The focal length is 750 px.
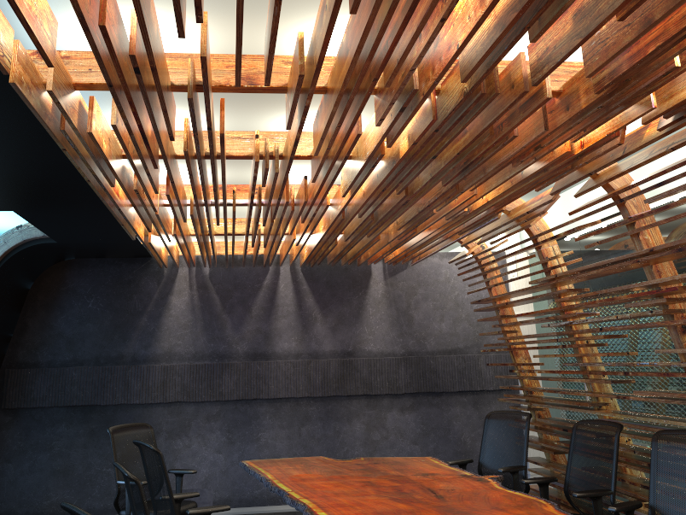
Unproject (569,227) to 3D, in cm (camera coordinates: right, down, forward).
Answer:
(267, -36, 894)

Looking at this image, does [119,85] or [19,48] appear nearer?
[19,48]

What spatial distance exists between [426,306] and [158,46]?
24.9 ft

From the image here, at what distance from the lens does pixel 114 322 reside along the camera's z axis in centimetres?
966

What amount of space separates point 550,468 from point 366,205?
11.9 ft

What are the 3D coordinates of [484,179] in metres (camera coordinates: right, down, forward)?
(1.02, -0.56, 5.39)

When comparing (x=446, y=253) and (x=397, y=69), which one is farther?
(x=446, y=253)

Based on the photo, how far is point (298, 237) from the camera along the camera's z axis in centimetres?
791

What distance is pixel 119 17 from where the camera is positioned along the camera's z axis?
293cm

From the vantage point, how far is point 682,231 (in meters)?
6.87

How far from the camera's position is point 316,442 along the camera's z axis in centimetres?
983

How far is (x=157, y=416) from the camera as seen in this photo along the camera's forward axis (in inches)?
378

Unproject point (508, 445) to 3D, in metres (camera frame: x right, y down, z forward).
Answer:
(1.49, 1.65, 7.14)

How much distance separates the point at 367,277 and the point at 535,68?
6.94m

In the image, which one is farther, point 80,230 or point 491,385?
point 491,385

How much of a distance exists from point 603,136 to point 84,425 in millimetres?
7429

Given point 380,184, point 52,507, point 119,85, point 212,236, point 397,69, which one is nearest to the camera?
point 397,69

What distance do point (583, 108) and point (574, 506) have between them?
3.47 meters

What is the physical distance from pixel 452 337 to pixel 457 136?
5985mm

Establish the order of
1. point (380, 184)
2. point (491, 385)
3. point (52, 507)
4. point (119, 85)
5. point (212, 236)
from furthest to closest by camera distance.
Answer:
point (491, 385)
point (52, 507)
point (212, 236)
point (380, 184)
point (119, 85)

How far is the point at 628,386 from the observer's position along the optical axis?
8048 mm

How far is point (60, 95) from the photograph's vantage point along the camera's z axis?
3.41m

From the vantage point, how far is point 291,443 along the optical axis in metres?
9.79
